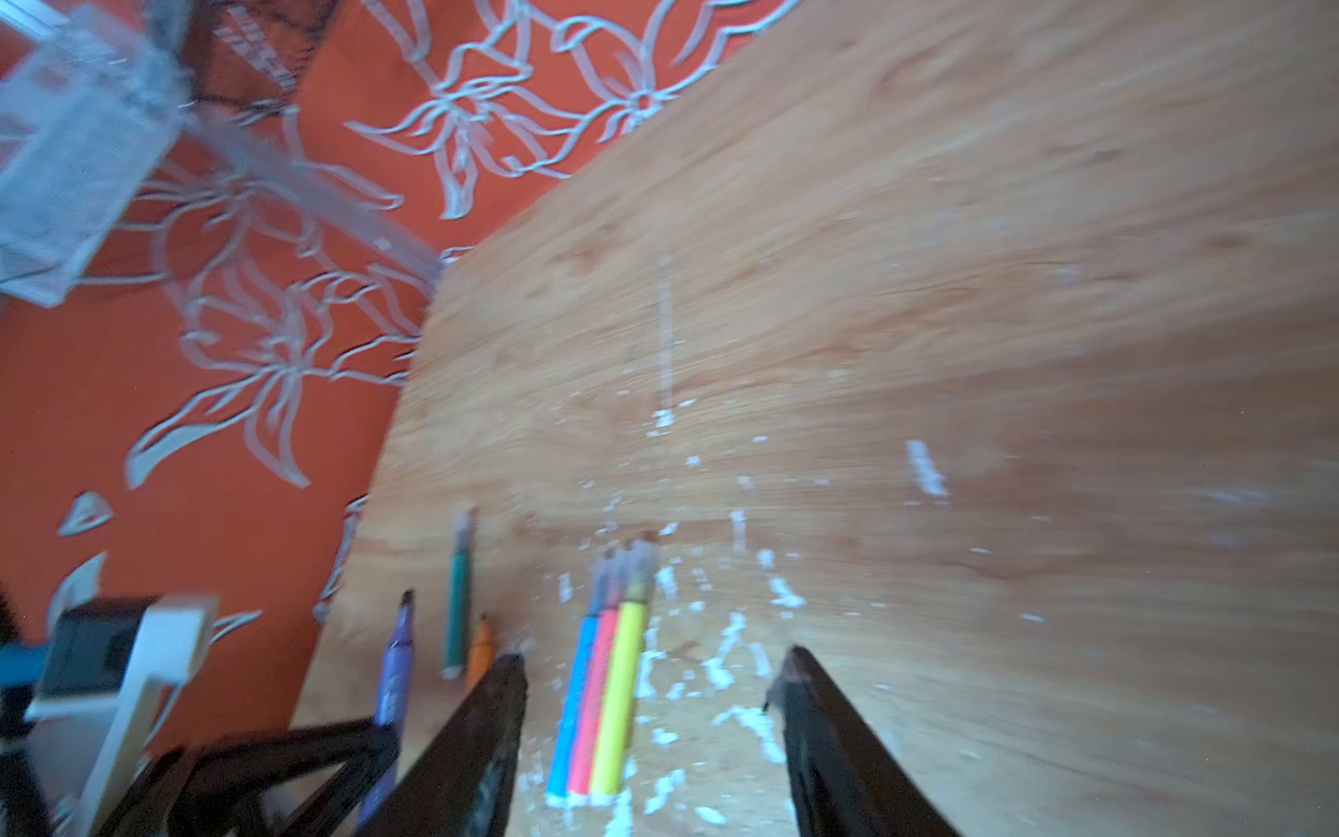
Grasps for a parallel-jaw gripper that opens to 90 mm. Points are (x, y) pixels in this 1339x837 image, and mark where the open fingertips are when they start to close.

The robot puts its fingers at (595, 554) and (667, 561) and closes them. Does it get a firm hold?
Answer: No

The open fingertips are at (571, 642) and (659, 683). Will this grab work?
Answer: Yes

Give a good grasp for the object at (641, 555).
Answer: [[569, 661], [659, 672]]

